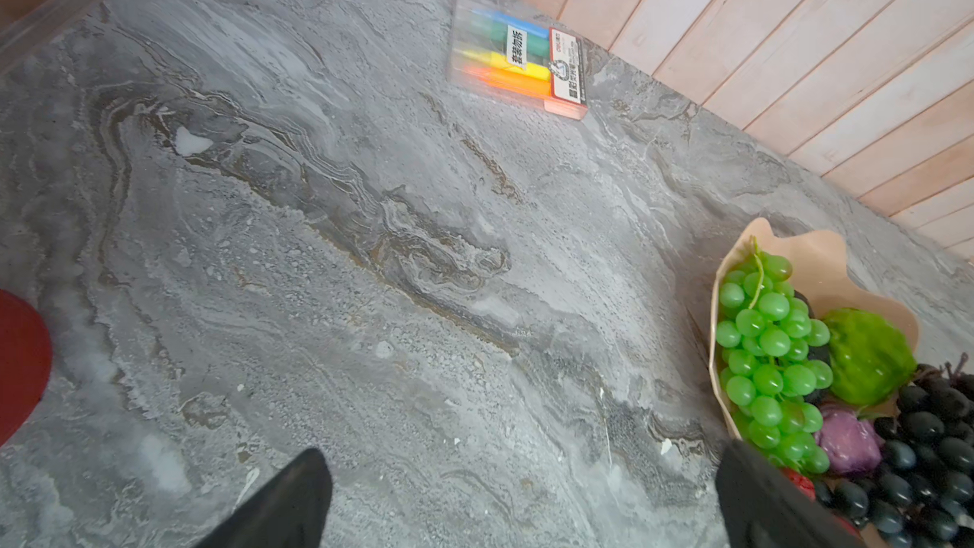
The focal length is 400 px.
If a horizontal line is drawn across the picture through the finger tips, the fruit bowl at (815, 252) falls above it.
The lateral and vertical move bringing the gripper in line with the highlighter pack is 0.7 cm left and 5.8 cm up.
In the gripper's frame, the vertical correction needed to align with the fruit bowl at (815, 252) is 8.2 cm down.
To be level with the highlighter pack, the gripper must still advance 33.9 cm.
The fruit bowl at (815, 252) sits 35.1 cm from the camera.
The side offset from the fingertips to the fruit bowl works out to 25.8 cm right.
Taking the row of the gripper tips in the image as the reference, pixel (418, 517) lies below it.
